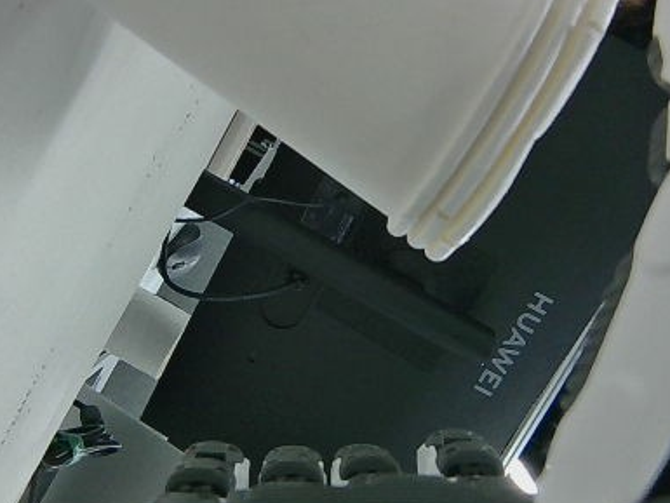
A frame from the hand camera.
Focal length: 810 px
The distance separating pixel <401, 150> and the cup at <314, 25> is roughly 3.2 centimeters.
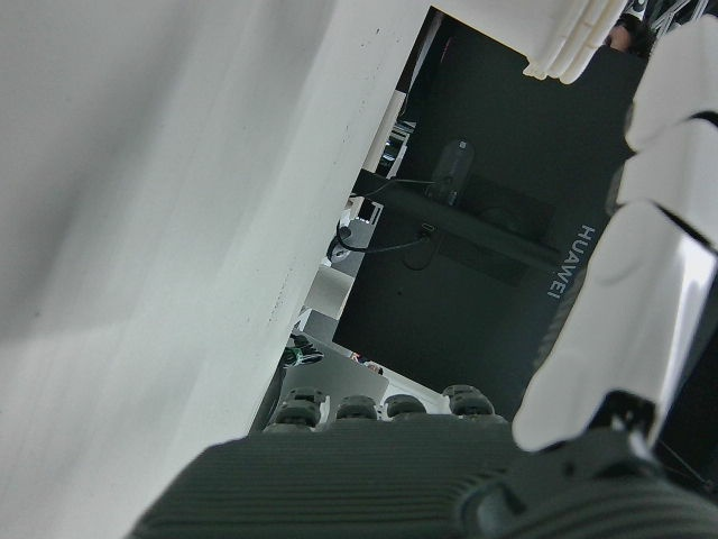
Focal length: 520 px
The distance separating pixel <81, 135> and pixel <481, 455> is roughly 12.0 centimeters.
